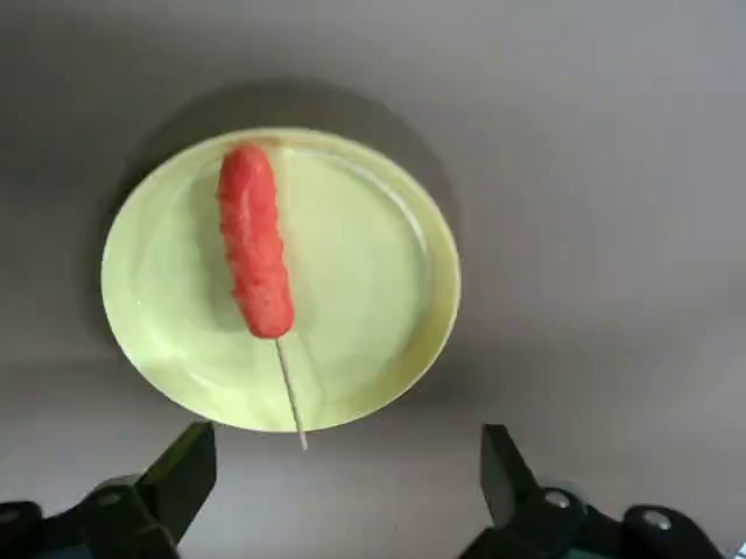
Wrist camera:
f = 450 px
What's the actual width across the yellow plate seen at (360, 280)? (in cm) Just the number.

18.7

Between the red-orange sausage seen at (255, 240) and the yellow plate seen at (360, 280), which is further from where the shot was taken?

yellow plate

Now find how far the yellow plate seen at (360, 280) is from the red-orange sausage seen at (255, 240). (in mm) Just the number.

70

